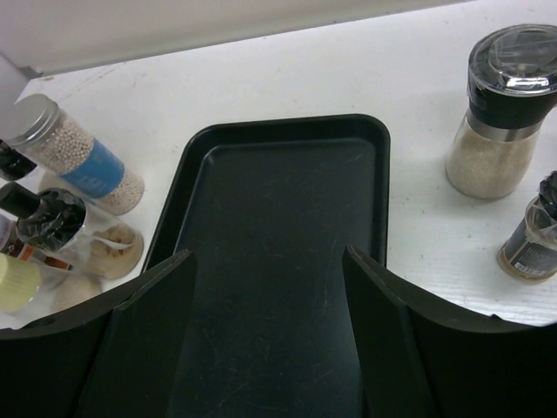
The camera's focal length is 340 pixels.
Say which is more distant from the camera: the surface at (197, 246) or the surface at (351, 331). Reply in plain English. The surface at (197, 246), it's more distant.
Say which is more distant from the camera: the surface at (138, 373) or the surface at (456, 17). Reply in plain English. The surface at (456, 17), it's more distant.
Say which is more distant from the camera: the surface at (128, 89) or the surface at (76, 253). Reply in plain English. The surface at (128, 89), it's more distant.
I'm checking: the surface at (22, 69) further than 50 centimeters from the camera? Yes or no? Yes.
